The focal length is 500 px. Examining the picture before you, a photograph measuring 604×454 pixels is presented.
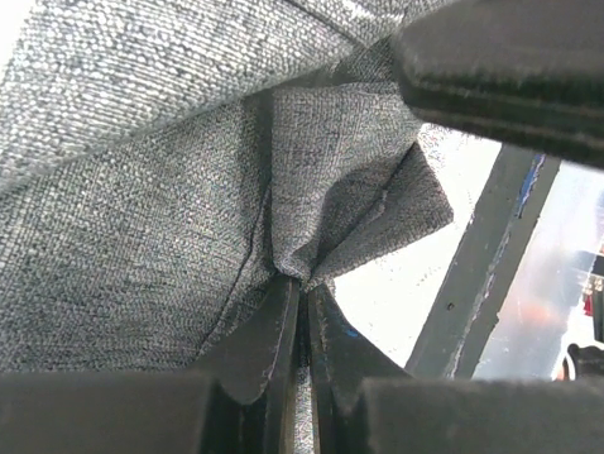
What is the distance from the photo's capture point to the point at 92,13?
0.07 m

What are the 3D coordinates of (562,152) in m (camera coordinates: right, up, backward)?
(0.034, 0.010, -0.064)

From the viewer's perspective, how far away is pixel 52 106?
0.249 ft

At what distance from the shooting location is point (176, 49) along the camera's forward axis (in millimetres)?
78

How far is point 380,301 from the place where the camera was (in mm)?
222

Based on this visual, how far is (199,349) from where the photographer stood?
129 mm

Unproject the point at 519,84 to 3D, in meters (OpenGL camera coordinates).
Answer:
(0.027, 0.018, -0.060)

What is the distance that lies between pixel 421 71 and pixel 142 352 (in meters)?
0.09

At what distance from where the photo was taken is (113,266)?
4.00 inches

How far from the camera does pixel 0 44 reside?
0.284ft

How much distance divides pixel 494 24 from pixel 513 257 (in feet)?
1.09

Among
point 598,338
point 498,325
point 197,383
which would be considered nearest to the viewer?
point 197,383

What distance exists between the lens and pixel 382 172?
0.14 metres

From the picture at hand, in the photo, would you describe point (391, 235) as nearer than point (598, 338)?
Yes

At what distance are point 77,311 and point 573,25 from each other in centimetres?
9.7

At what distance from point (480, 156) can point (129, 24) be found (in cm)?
22.7

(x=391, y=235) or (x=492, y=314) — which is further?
(x=492, y=314)

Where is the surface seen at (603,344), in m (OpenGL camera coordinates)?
(0.591, -0.230, -0.954)

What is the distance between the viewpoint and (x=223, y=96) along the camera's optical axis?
0.09 m

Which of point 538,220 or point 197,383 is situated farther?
point 538,220

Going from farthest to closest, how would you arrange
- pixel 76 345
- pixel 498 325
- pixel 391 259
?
pixel 498 325
pixel 391 259
pixel 76 345

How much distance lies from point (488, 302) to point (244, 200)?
27.1 centimetres
